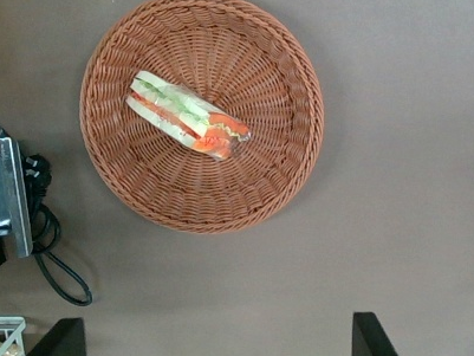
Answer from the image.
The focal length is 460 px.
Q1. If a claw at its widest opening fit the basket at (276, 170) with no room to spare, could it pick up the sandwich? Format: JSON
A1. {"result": "yes"}

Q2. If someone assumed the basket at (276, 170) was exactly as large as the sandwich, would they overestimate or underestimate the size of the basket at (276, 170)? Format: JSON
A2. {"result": "underestimate"}

